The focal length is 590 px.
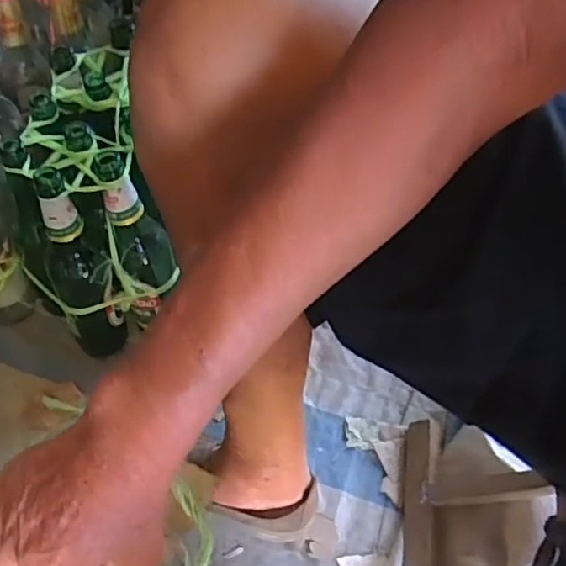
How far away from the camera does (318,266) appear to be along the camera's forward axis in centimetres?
30.4

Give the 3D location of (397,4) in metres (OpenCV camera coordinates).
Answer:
(0.044, -0.114, 0.301)

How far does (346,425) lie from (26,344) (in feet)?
1.425

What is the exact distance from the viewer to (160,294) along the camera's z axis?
0.690 metres

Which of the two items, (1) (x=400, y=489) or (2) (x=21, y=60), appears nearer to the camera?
(1) (x=400, y=489)

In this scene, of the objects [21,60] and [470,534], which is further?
[21,60]

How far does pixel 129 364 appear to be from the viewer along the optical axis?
302 millimetres

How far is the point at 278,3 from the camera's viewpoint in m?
0.351

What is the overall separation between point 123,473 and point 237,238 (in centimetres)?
13.3

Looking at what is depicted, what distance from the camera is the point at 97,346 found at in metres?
0.752

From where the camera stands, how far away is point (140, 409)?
29.2 cm

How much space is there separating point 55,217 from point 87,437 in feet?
1.131

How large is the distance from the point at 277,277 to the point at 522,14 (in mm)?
134

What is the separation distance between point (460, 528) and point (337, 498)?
0.133 meters

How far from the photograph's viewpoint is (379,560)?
2.165 ft

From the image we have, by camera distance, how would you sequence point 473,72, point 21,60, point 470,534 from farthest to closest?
point 21,60 > point 470,534 > point 473,72

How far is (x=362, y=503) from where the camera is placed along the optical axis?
69.4 centimetres

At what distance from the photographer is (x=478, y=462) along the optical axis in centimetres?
68.0

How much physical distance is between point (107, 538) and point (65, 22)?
705mm

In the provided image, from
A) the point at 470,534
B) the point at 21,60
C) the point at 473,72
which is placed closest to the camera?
the point at 473,72

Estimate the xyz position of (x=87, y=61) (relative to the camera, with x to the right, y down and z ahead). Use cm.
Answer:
(-22.0, -23.5, 68.8)

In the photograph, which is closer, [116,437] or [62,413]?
[116,437]

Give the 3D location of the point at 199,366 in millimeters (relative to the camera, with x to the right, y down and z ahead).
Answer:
(-42, 43, 292)
